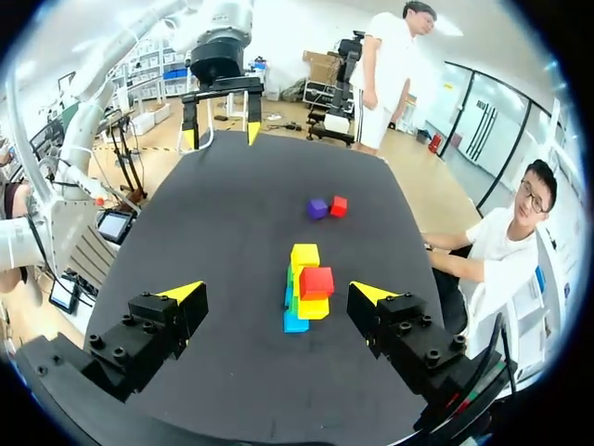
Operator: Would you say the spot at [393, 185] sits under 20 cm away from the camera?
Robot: No
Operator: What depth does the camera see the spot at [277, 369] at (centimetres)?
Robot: That's 21.1 cm.
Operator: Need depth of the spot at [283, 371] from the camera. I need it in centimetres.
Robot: The camera is 21.0 cm from the spot at [283, 371].
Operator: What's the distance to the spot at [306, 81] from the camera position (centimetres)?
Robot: Somewhere near 275.6 cm.
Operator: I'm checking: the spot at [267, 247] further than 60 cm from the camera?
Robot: No
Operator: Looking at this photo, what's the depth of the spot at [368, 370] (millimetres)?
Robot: It's about 211 mm away.
